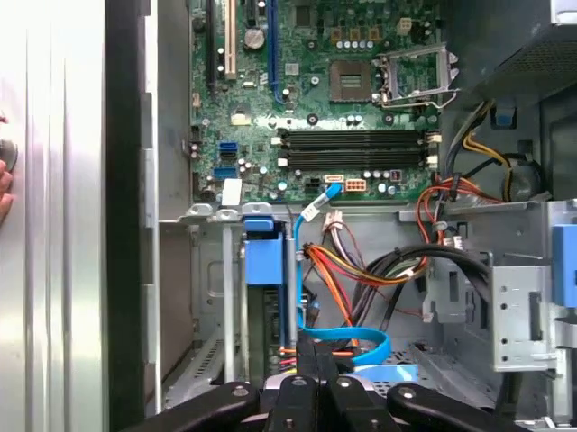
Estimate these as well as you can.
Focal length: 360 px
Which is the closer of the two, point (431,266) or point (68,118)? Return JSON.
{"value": "point (431,266)"}
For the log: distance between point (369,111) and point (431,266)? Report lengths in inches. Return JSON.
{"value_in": 6.3}
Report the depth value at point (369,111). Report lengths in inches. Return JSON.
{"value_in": 13.8}
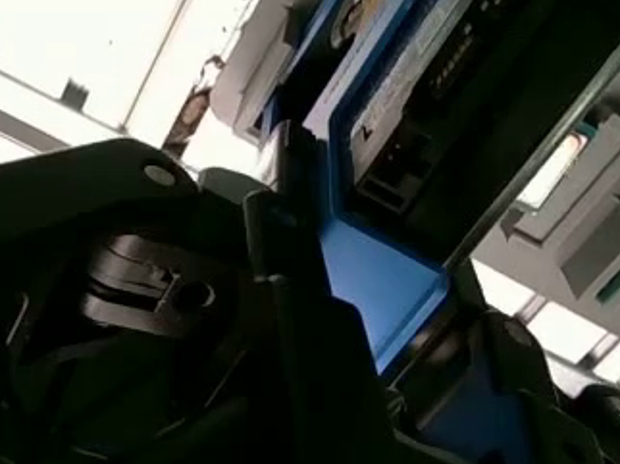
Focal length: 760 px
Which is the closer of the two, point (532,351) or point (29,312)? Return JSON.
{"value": "point (29,312)"}
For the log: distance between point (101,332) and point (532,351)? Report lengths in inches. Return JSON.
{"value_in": 2.7}
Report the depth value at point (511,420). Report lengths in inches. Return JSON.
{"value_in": 4.0}
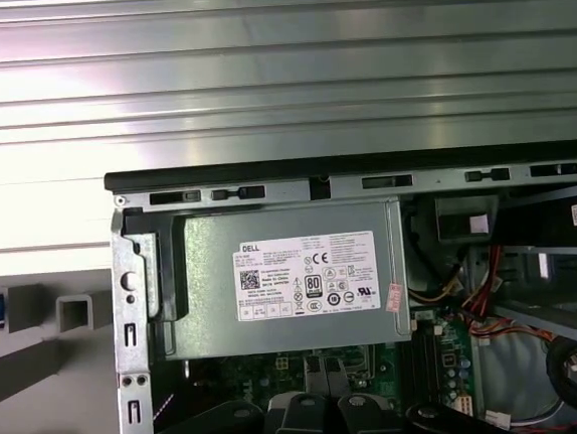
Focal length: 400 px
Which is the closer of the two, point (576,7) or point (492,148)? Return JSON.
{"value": "point (492,148)"}
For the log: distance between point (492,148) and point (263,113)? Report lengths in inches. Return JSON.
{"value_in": 9.0}
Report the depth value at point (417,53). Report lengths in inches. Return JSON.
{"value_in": 15.2}
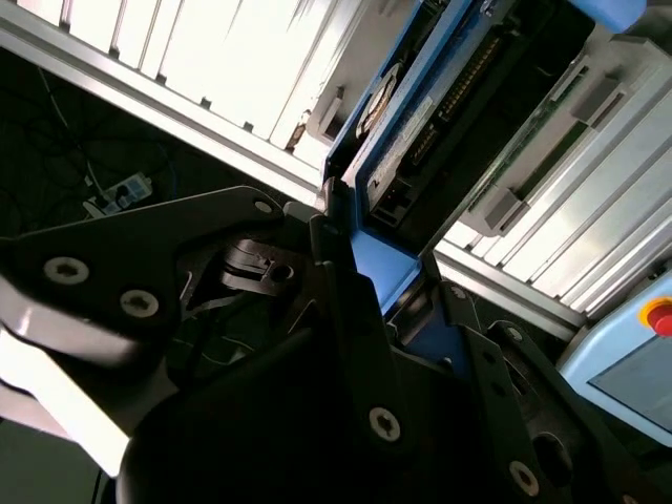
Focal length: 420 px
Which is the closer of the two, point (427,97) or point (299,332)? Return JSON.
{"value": "point (299,332)"}
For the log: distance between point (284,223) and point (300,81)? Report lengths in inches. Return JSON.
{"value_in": 10.2}
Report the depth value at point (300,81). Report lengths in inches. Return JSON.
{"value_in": 13.3}
